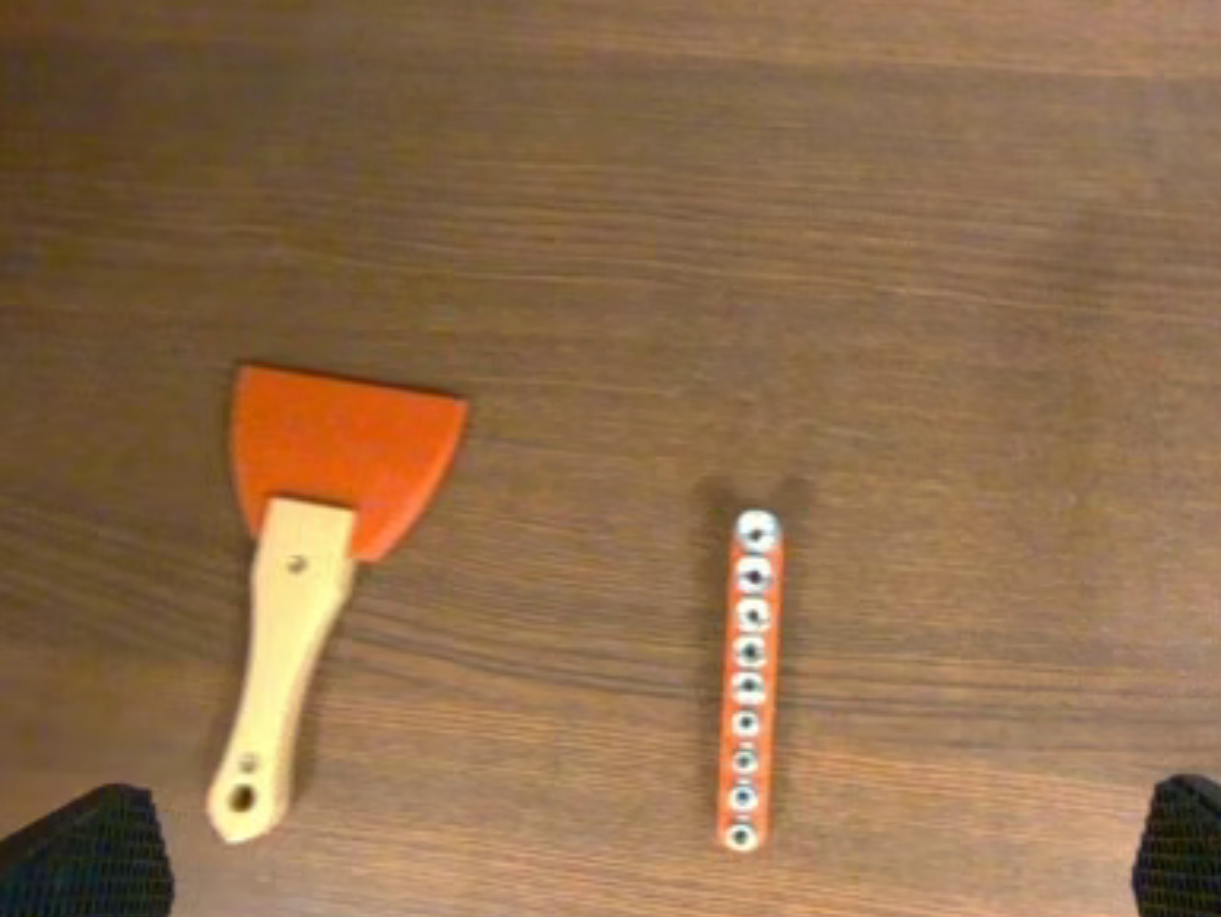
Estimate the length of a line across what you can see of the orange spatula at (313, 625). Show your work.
True size ~ 16.9 cm
Edge pixels: (283, 812), (353, 383)
Size in pixels = sqrt((353 - 283)**2 + (812 - 383)**2) = 435 px
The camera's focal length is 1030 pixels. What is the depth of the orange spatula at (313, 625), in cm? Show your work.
Depth = focal length * true size / size in pixels = 1030 * 16.9 / 435 = 40.0 cm
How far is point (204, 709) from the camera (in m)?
0.405
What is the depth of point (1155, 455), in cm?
38.7
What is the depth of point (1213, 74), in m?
0.414
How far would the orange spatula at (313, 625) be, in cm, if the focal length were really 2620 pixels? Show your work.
Depth = focal length * true size / size in pixels = 2620 * 16.9 / 435 = 101.8 cm
